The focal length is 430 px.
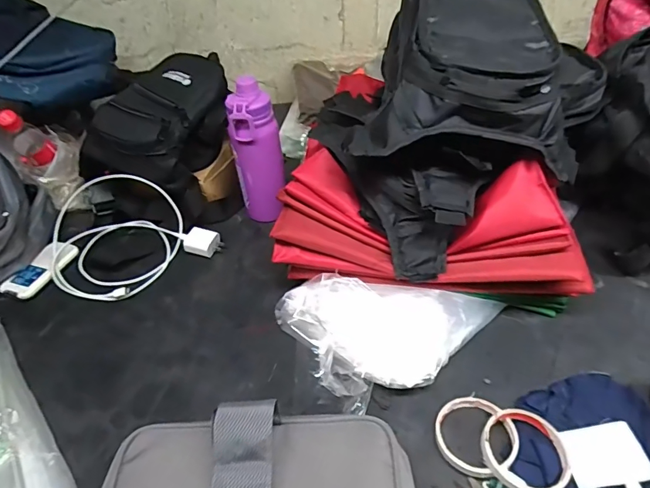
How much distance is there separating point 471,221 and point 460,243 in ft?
0.10

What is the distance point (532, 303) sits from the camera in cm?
55.1

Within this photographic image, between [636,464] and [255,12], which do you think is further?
[255,12]

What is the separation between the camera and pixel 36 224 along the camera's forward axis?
0.71 m

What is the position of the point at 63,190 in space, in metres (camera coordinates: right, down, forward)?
(-0.469, -0.096, 0.777)

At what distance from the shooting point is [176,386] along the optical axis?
54.1 cm

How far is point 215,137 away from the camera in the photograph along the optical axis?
77.2 centimetres

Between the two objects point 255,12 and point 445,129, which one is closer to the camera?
point 445,129

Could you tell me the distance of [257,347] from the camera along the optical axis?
56.8cm

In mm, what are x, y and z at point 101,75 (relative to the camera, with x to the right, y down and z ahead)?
(-427, -321, 826)

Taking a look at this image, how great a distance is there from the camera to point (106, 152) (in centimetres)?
71.9

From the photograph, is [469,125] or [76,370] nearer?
[469,125]

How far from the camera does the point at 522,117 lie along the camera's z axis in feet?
1.61

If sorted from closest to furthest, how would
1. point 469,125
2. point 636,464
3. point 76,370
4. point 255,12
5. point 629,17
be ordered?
point 636,464
point 469,125
point 76,370
point 629,17
point 255,12

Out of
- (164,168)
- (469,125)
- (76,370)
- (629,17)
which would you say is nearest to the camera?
(469,125)

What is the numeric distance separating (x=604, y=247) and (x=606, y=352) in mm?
187

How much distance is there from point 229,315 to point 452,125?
0.39 m

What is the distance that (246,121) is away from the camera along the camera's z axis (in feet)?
2.12

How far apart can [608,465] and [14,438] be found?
24.02 inches

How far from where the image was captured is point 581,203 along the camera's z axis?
721mm

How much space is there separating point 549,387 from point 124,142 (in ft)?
2.27

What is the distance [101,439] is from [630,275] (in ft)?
2.37

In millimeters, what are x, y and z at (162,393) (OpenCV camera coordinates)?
(-201, 185, 535)
